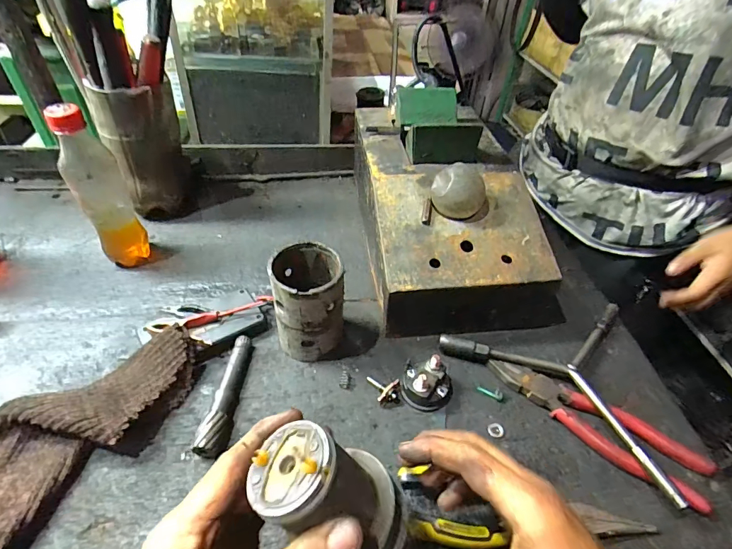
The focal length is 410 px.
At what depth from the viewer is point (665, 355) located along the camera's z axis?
4.120ft

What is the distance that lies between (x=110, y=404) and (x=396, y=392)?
0.251m

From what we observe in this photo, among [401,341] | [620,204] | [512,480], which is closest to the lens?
[512,480]

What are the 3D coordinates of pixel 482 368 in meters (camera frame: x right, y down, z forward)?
(0.119, 0.096, 0.422)

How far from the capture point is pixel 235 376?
1.295 feet

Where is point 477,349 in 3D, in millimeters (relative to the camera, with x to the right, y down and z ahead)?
(114, 76, 422)

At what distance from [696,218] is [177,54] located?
33.81 inches

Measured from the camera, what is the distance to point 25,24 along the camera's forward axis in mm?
497

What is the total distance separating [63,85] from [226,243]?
0.299 meters

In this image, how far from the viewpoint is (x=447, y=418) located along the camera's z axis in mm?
388

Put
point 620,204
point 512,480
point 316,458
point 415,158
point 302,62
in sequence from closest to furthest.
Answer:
point 316,458, point 512,480, point 415,158, point 302,62, point 620,204

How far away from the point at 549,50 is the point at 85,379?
2.077 meters

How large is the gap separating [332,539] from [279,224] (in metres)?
0.460

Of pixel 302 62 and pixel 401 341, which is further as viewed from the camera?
pixel 302 62

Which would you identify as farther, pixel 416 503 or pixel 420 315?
pixel 420 315

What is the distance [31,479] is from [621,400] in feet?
1.737

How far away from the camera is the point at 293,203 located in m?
0.643

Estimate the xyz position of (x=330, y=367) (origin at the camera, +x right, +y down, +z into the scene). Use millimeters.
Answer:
(-36, 95, 421)

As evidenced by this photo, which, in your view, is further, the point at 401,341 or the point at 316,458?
the point at 401,341

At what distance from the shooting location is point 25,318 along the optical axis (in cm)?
45.6

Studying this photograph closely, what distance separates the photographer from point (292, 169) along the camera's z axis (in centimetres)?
69.4

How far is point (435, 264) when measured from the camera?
419 mm

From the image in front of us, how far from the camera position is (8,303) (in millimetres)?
474
